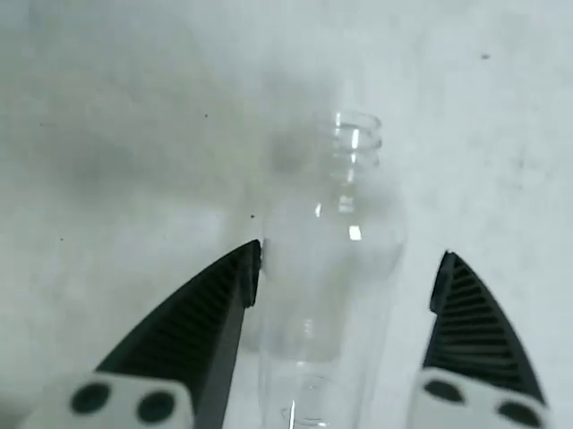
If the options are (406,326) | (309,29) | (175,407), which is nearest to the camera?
(175,407)

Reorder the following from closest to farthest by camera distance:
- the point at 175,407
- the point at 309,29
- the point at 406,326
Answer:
the point at 175,407, the point at 309,29, the point at 406,326

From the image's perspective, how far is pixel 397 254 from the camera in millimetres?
149

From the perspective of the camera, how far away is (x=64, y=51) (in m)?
0.121

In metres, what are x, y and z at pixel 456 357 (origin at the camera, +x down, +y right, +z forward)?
(0.031, 0.037, 0.086)

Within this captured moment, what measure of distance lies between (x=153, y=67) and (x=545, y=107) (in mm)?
120

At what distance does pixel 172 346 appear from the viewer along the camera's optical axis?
3.52 inches

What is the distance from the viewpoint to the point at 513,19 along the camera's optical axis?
11.5 cm

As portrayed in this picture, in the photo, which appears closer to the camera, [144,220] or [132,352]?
[132,352]

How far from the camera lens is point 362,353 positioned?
0.546 feet

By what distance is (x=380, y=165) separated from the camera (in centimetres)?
13.4

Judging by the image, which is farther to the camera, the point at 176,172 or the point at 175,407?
the point at 176,172

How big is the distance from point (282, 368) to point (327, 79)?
0.116 metres

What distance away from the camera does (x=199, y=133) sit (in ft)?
0.430

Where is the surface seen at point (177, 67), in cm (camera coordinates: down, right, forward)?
(-4.2, -3.1, 12.3)

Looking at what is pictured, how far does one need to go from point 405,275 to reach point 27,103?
0.141m

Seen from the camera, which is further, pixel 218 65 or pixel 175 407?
pixel 218 65

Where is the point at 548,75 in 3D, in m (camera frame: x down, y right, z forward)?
(-0.040, 0.079, 0.121)

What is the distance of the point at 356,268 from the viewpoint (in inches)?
5.84

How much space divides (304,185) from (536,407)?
0.087 m

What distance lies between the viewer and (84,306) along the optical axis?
163 mm

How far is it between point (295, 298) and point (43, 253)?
9.5cm

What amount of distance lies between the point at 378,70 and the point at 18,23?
10.6 cm
